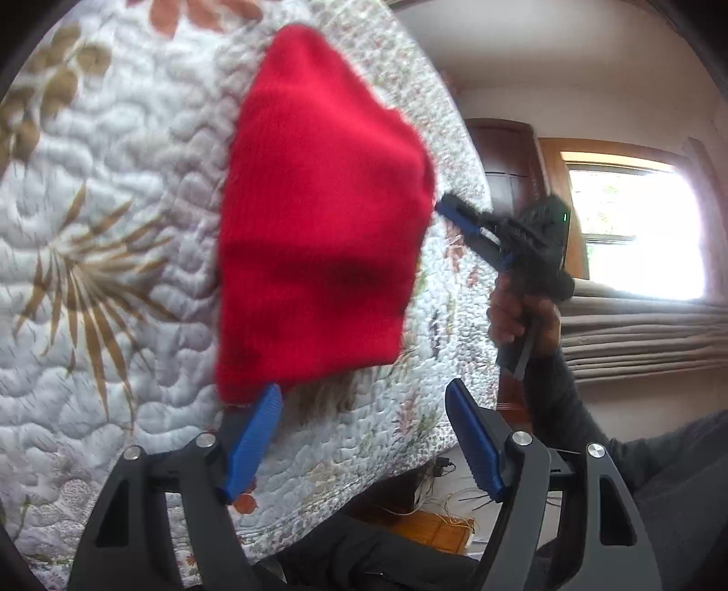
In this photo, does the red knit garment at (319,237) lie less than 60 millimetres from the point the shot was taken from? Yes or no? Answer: No
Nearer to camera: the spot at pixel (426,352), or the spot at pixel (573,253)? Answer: spot at pixel (426,352)
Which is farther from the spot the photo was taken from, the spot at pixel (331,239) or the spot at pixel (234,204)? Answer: spot at pixel (331,239)
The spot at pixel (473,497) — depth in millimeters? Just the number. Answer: 1132
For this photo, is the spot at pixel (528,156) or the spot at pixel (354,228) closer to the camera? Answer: spot at pixel (354,228)
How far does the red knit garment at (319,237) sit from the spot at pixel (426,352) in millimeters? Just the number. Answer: 295
